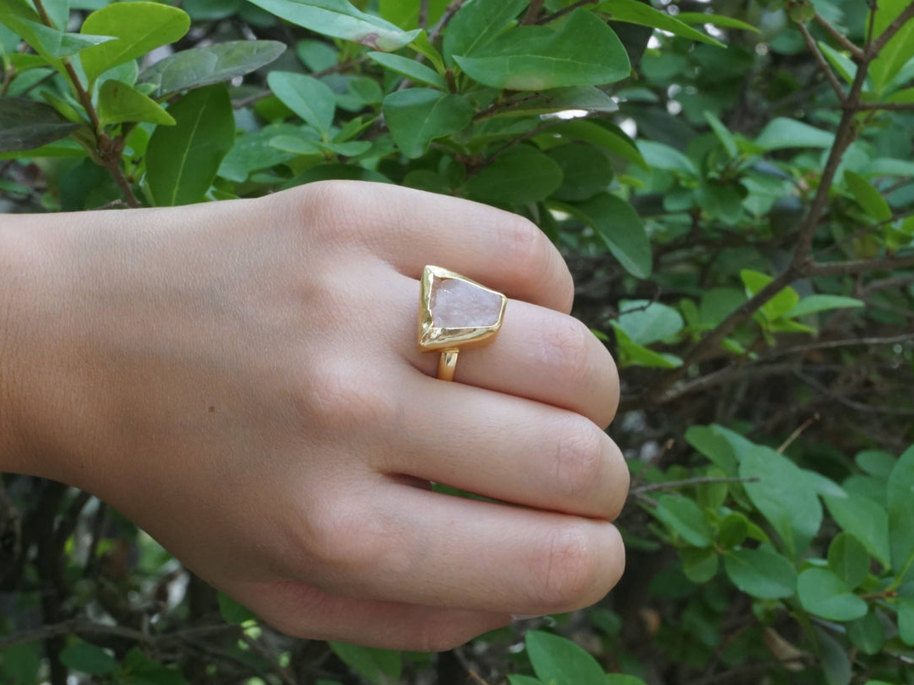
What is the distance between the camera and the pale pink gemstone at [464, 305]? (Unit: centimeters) 26.6cm
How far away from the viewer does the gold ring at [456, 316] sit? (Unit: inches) 10.4in
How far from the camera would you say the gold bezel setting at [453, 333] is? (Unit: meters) 0.263m
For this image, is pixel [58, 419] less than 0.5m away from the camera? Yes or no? Yes
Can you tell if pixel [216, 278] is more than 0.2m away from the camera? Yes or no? Yes
